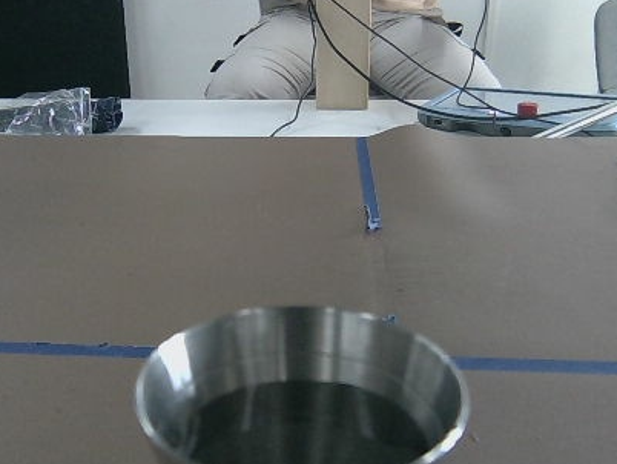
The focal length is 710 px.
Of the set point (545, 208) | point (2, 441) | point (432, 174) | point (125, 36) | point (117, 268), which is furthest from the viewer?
point (125, 36)

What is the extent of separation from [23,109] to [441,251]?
740mm

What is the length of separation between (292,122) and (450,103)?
261 mm

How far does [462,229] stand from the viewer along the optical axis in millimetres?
474

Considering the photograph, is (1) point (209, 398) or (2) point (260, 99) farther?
(2) point (260, 99)

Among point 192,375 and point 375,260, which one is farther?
point 375,260

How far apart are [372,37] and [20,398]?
4.697ft

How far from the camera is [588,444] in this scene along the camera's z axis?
0.899 ft

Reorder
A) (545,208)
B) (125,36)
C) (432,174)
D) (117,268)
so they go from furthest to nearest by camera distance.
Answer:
(125,36), (432,174), (545,208), (117,268)

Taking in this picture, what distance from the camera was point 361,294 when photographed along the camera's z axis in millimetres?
388

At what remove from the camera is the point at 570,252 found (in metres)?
0.440

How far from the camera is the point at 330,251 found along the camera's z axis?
0.441m

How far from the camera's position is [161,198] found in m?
0.532

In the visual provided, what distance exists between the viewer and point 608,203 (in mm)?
522

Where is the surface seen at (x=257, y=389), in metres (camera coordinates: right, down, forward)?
(-0.009, 0.028, 0.124)

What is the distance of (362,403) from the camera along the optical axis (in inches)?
4.80

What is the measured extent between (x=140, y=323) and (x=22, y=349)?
2.26 inches

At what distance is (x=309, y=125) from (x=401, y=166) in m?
0.599

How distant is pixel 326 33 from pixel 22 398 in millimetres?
1040

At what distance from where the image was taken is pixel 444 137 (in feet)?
2.273

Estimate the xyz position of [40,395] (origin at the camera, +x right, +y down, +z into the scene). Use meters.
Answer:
(-0.114, 0.070, 0.297)

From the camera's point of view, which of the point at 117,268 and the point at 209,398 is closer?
the point at 209,398

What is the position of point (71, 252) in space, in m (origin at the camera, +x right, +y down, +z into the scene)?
(-0.148, 0.013, 0.436)
